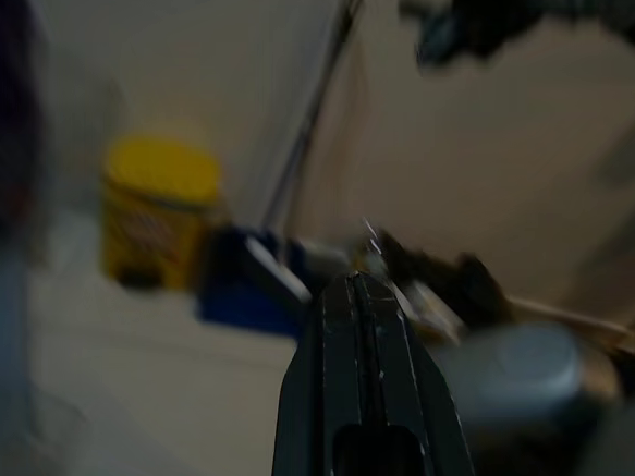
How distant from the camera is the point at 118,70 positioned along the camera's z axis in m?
0.87

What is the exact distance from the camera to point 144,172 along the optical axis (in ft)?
2.84

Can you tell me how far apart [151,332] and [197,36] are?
59.5cm

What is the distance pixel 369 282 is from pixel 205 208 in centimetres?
83.4

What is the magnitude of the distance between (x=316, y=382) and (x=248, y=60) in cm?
91.5

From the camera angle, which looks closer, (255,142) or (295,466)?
(295,466)

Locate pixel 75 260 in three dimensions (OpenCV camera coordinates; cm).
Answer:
(-48.7, 4.6, 87.0)

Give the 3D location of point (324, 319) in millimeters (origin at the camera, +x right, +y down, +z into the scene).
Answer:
(1, 16, 86)

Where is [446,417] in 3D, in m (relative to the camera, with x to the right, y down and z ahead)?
(0.021, 0.029, 0.070)

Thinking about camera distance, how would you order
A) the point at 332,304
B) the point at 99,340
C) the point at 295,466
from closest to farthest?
1. the point at 295,466
2. the point at 332,304
3. the point at 99,340

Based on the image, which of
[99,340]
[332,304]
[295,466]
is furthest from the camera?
[99,340]

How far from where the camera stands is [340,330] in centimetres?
8.2

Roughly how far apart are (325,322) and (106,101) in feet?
3.19

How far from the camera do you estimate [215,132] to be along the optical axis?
0.97 meters

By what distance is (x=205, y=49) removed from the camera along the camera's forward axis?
0.87 metres

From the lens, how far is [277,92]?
36.61 inches

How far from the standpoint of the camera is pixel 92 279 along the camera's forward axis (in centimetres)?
86.3

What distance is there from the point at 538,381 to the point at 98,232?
88.1 centimetres

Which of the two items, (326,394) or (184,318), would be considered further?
(184,318)

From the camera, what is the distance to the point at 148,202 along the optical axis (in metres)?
0.84

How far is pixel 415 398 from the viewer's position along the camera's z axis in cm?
7.0

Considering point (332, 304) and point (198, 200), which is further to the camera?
point (198, 200)

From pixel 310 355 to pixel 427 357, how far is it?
0.069 feet
